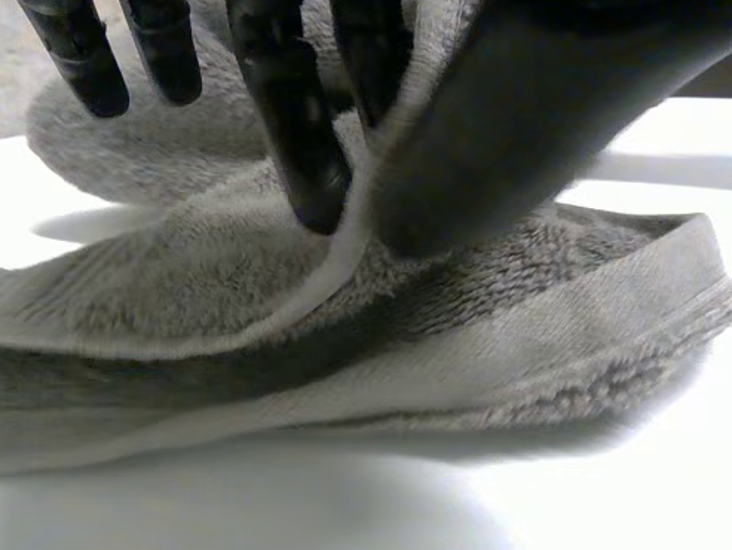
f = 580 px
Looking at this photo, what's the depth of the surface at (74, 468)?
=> 6.3 in
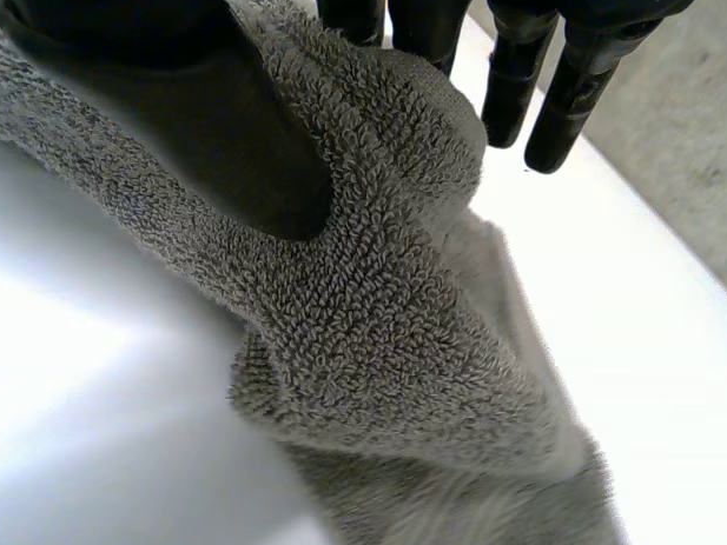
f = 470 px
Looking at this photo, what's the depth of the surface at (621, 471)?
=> 12.7 in
